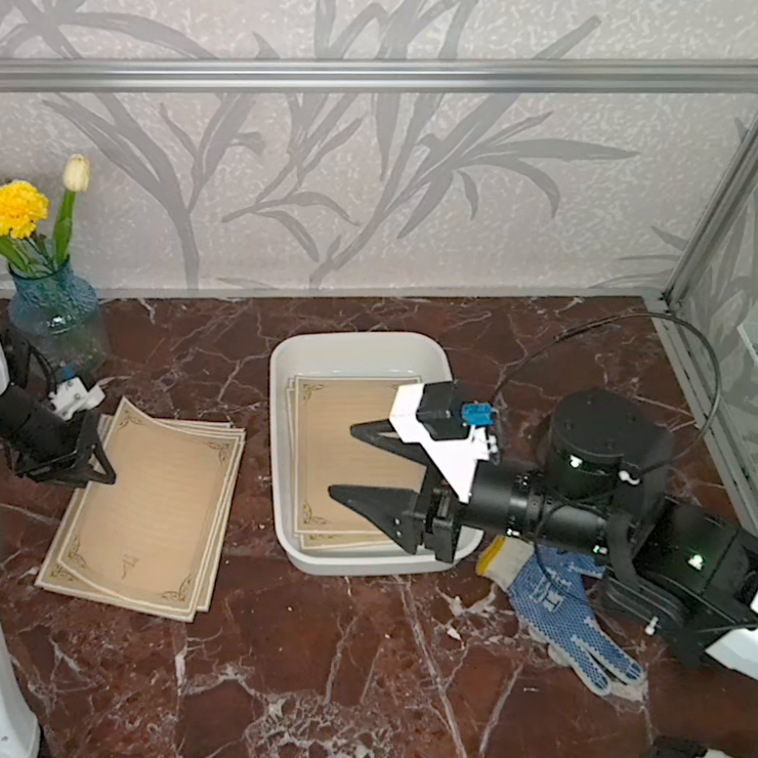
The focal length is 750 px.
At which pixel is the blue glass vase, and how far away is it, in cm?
(50, 294), 104.0 cm
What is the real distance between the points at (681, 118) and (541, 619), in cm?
69.8
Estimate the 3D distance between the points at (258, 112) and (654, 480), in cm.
75.3
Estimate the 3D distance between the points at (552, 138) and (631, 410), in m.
0.688
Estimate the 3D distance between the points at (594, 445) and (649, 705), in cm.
53.8
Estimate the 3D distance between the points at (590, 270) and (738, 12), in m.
0.438
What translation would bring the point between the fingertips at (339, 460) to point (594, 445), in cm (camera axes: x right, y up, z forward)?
14.8, 2.8, -13.6
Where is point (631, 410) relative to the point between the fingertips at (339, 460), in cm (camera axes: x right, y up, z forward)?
17.8, 4.8, -12.0
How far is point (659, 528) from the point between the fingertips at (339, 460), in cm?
23.1
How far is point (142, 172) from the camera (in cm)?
109.4
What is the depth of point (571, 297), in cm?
123.6
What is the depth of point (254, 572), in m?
0.932
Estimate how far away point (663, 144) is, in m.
1.072
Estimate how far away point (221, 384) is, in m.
1.120
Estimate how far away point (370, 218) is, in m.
1.167
